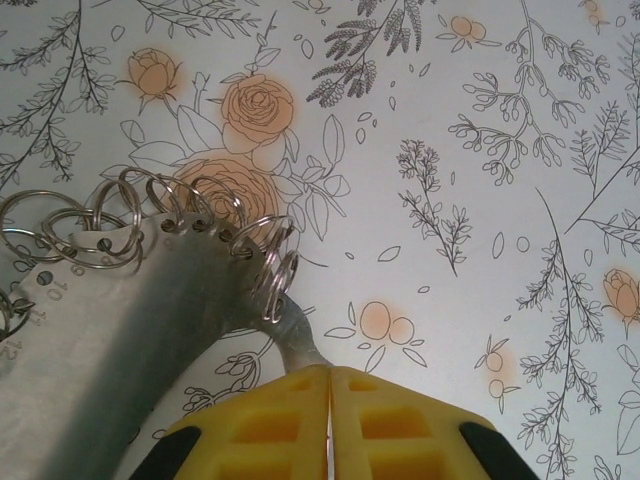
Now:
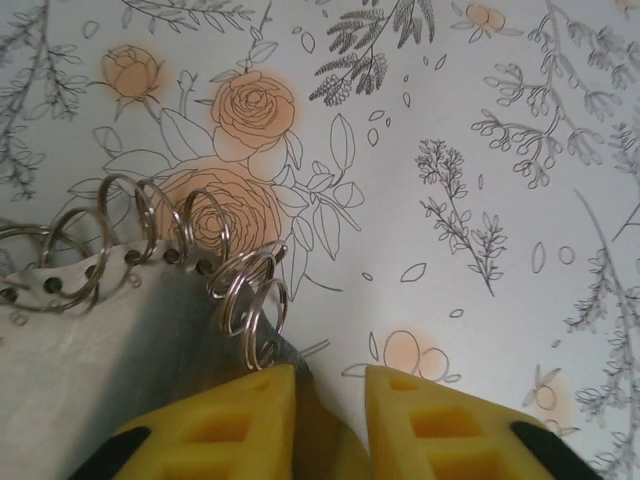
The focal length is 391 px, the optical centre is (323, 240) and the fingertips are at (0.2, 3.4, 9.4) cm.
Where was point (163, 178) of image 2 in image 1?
[179, 166]
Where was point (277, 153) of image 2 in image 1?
[277, 147]
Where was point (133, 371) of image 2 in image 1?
[168, 315]
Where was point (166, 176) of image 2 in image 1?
[182, 164]
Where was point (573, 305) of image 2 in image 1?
[525, 287]
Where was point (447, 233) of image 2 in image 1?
[420, 221]
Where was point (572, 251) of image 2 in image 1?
[528, 241]
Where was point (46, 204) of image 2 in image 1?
[82, 185]
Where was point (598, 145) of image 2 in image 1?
[560, 149]
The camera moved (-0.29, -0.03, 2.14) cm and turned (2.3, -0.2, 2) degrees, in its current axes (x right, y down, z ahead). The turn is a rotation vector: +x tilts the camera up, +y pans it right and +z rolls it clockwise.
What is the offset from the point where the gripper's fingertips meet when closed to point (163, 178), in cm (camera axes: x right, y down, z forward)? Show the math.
In image 1: (179, 166)
Lens distortion: small
Without the rotation = (179, 166) rotated by (-2.3, 0.2, -2) degrees = (179, 187)
Disparity in x = 179 - 163 = 16 px
Pixels from centre = 179 - 323 = -144 px
Depth = (focal length * move right - pixels from centre * move ahead) / disparity = (391 * (-0.29) - (-144) * 2.14) / 16 = (-113.39 - (-308.16)) / 16 = 194.77 / 16 = 12.2 cm
Right of the camera = (x - centre x) * depth / focal length = (163 - 323) * 12.2 / 391 = -5.0 cm
Down from the camera = (y - centre y) * depth / focal length = (178 - 240) * 12.2 / 391 = -1.9 cm
From the fingertips = (right, down, depth) - fingertips = (-5.0, -1.9, 12.2) - (0.2, 3.4, 9.4) = (-5.2, -5.3, 2.8) cm
Would closing now pinch that exact spot? no
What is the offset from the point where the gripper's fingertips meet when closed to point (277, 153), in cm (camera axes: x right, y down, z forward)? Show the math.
In image 1: (277, 147)
Lens distortion: small
Without the rotation = (277, 147) rotated by (-2.3, 0.2, -2) degrees = (276, 165)
Disparity in y = 165 - 153 = 12 px
Pixels from centre = 165 - 240 = -75 px
Depth = (focal length * move down - pixels from centre * move ahead) / disparity = (391 * (-0.03) - (-75) * 2.14) / 12 = (-11.73 - (-160.5)) / 12 = 148.77 / 12 = 12.4 cm
Right of the camera = (x - centre x) * depth / focal length = (277 - 323) * 12.4 / 391 = -1.5 cm
Down from the camera = (y - centre y) * depth / focal length = (153 - 240) * 12.4 / 391 = -2.8 cm
From the fingertips = (right, down, depth) - fingertips = (-1.5, -2.8, 12.4) - (0.2, 3.4, 9.4) = (-1.7, -6.2, 3.0) cm
Would closing now pinch that exact spot? no
